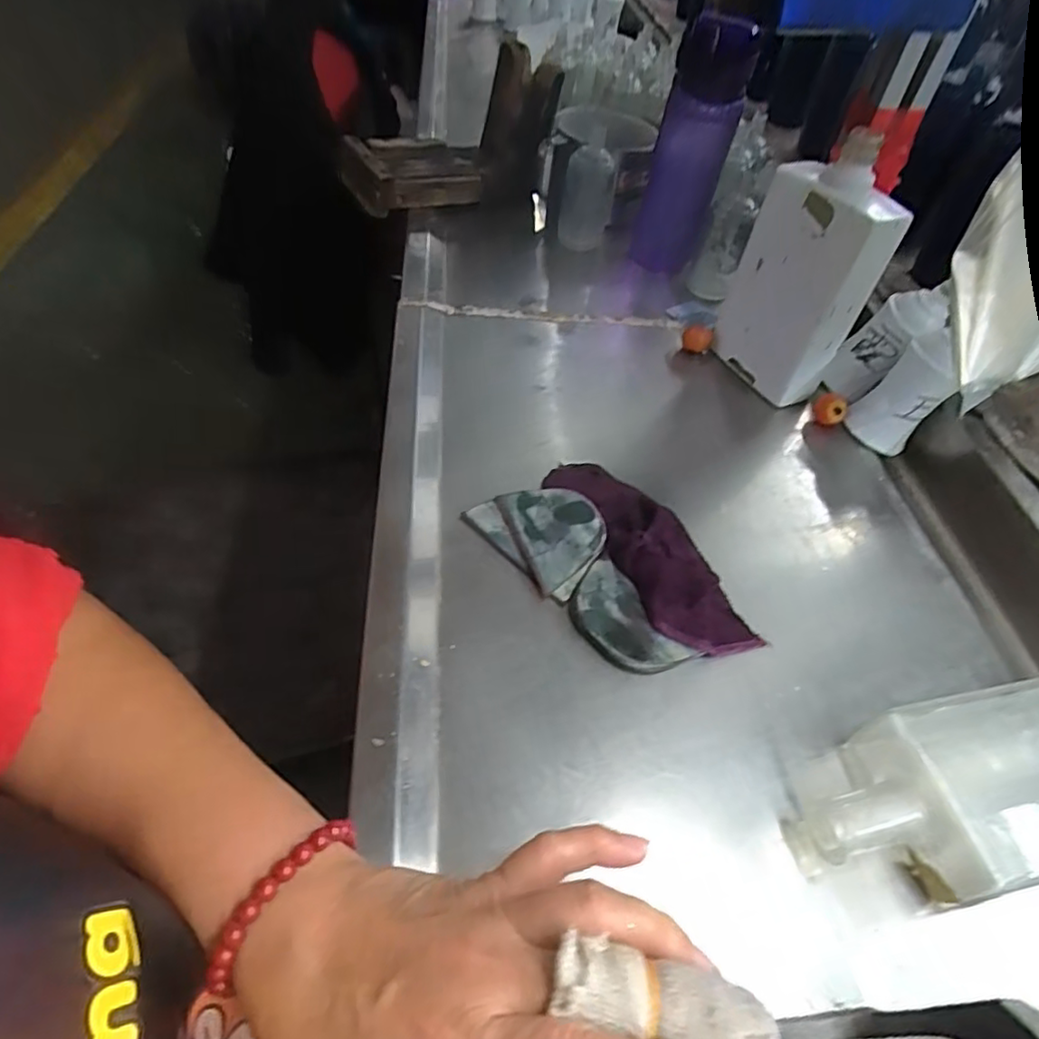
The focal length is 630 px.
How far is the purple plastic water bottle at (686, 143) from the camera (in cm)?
66.3
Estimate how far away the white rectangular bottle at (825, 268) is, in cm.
54.4
